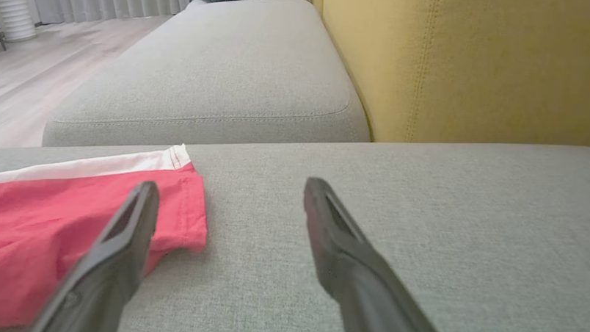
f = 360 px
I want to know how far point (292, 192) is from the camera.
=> 0.301 m
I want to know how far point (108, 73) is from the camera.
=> 0.655 m
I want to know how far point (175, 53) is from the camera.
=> 0.731 m
